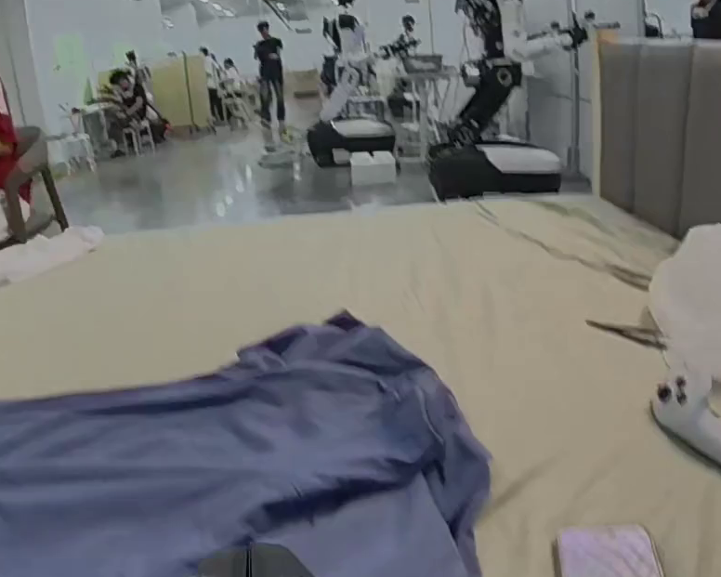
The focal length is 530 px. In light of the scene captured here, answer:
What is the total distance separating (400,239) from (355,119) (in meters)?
3.572

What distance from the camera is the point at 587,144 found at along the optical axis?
3267mm

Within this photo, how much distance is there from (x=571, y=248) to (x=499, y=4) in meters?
2.026

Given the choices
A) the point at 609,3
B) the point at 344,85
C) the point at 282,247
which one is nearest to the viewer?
the point at 282,247

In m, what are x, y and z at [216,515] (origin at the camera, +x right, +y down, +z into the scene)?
(-0.101, 0.166, 0.351)

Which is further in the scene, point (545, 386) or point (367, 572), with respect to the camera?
point (545, 386)

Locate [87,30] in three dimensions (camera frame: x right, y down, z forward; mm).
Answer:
(-3639, -3727, 6172)

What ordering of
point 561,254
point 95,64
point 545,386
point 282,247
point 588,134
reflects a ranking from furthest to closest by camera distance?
1. point 95,64
2. point 588,134
3. point 282,247
4. point 561,254
5. point 545,386

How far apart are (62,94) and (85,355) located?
6.983 m

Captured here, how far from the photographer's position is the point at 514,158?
264.2 centimetres

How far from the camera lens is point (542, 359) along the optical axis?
0.551 meters

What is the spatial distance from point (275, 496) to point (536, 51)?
2.621 m

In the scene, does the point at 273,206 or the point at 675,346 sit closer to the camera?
the point at 675,346

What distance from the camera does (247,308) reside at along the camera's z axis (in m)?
0.698

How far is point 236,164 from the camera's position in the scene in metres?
4.851

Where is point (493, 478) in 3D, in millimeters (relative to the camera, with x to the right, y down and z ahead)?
(109, 146, 395)

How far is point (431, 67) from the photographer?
406.9 centimetres

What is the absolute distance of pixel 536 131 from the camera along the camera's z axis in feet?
13.504

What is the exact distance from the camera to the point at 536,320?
63.1cm

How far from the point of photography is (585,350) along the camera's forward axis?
0.564 metres

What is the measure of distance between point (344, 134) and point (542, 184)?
1.853 metres

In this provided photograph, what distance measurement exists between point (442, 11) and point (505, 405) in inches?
237.48
